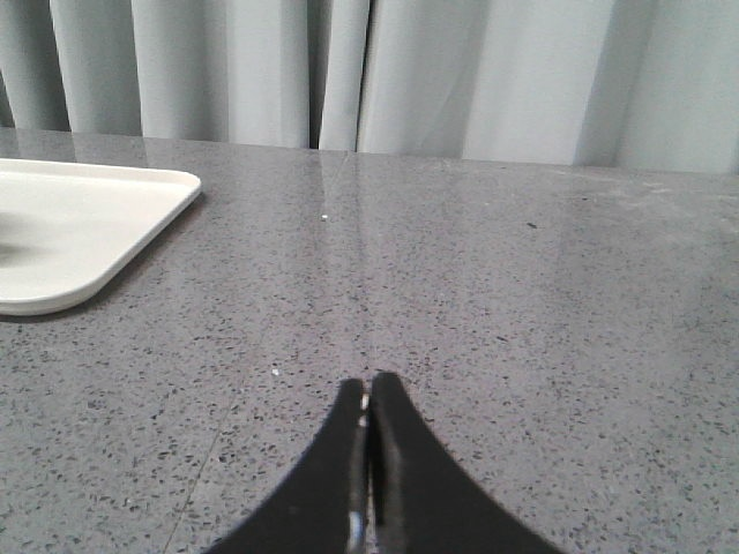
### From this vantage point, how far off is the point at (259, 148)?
approximately 23.9 in

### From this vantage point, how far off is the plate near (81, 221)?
approximately 15.9 in

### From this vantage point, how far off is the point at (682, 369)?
approximately 10.9 in

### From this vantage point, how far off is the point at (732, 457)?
approximately 8.8 in

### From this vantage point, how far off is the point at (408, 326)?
approximately 11.8 in

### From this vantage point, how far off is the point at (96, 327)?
approximately 11.2 in

